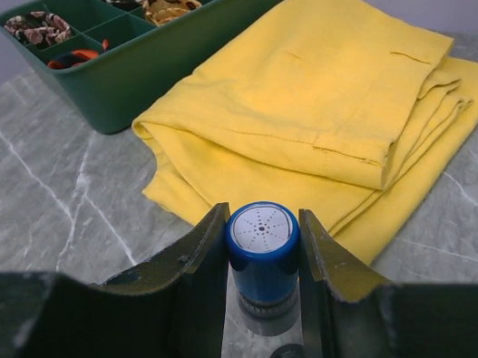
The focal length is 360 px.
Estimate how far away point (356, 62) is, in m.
0.34
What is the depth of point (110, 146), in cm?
36.3
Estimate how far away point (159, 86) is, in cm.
37.6
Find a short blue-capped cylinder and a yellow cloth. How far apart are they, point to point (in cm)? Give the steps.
Short blue-capped cylinder: at (263, 227), depth: about 11.9 cm
Yellow cloth: at (336, 108), depth: about 30.9 cm
Offset across the image: about 9.2 cm
Depth offset = 30.9 - 11.9 = 19.0 cm
Straight-line distance = sqrt(offset across the image^2 + depth offset^2) = sqrt(9.2^2 + 19.0^2) = 21.1 cm
